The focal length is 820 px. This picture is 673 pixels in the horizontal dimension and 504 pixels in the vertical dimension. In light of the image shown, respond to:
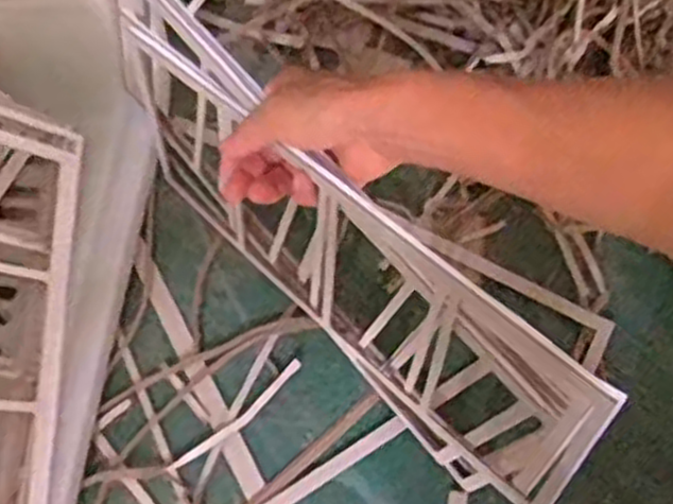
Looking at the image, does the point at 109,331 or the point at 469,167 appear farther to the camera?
the point at 109,331

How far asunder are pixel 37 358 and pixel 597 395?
39.4 cm

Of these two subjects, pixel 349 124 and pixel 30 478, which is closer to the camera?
pixel 349 124

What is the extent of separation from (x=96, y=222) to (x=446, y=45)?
33.0cm

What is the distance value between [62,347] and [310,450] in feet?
0.647

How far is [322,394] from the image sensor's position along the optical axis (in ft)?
2.008

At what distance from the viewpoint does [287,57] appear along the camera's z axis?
71.3cm

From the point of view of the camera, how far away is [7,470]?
55.9cm

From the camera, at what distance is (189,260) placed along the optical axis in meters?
0.668

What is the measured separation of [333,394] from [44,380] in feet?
0.683

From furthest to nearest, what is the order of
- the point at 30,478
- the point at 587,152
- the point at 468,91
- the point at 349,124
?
the point at 30,478 > the point at 349,124 > the point at 468,91 > the point at 587,152

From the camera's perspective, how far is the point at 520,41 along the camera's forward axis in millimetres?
670

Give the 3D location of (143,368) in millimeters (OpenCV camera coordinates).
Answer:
(-146, 89, 624)

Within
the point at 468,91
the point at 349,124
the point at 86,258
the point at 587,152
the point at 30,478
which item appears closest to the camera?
the point at 587,152

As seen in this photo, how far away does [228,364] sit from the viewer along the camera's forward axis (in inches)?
24.43

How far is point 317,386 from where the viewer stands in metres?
0.614

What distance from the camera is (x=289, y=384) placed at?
0.613m

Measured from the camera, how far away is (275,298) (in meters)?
0.633

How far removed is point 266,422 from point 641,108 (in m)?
0.376

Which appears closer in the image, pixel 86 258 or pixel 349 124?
pixel 349 124

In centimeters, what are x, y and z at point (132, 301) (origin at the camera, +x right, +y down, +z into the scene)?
(-16.1, 3.9, 64.7)

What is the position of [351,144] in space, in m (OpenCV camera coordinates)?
(0.008, -0.058, 0.444)

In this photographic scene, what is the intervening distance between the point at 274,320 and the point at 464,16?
30.3cm
